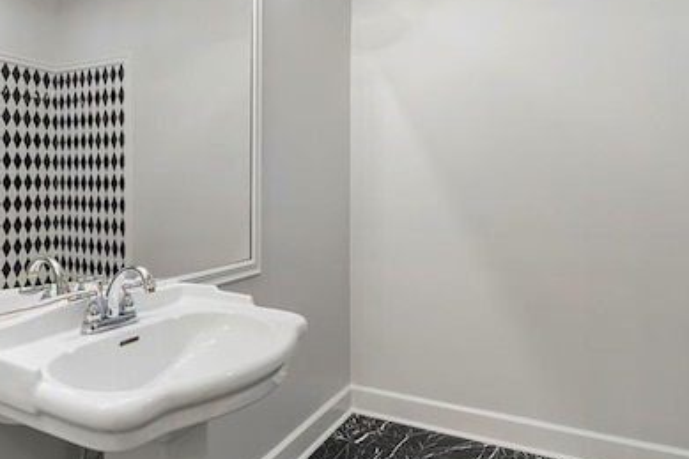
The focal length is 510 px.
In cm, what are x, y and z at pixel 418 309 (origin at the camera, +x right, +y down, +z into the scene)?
(35, 38, 257)

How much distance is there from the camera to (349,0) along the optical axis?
8.33ft

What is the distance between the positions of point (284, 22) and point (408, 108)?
2.59ft

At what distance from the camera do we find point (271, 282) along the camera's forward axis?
6.54 feet

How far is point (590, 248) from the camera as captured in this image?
7.50 feet

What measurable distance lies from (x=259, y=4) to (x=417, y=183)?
115 centimetres

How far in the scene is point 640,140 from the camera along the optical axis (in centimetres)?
217

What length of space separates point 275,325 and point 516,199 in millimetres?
1516

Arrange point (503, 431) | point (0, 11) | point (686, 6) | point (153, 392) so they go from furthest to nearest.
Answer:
point (503, 431)
point (686, 6)
point (0, 11)
point (153, 392)

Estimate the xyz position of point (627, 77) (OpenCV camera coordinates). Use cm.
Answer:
(115, -63, 216)

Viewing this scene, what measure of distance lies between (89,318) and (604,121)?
2.09 m

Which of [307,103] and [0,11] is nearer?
[0,11]

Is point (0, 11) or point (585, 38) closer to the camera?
point (0, 11)

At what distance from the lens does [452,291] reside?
2.49 meters

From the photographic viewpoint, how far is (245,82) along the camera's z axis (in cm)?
177

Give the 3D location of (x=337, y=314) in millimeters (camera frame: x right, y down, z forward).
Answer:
(-46, 410, 2558)

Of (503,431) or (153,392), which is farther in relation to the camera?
(503,431)

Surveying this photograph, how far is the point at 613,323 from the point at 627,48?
1.14 m

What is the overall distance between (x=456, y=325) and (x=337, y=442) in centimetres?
76

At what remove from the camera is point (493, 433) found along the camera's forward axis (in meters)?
2.46

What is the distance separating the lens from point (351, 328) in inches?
106

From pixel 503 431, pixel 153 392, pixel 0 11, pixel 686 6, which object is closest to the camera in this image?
pixel 153 392

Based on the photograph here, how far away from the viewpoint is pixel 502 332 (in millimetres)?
2430
